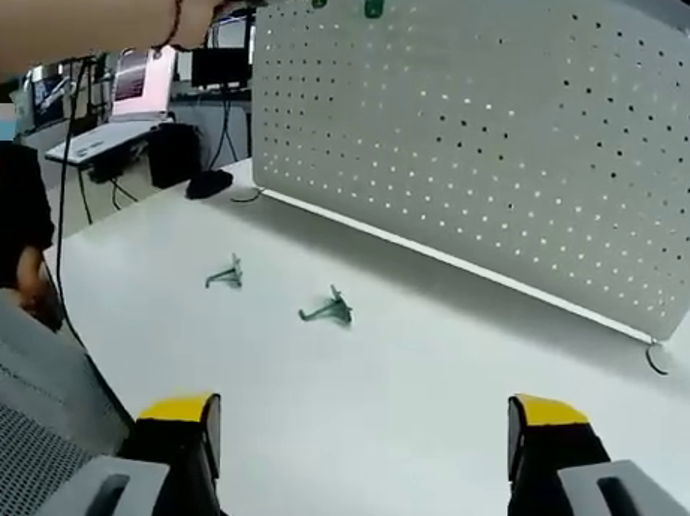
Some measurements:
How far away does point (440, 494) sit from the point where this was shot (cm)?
About 16.3 centimetres.
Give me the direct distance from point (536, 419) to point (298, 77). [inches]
About 18.3 inches.
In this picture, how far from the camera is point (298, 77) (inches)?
About 15.7 inches.
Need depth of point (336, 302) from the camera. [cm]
About 31.9 centimetres.
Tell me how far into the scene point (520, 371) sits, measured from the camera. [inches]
About 10.0 inches.
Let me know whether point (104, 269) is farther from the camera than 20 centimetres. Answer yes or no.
Yes.
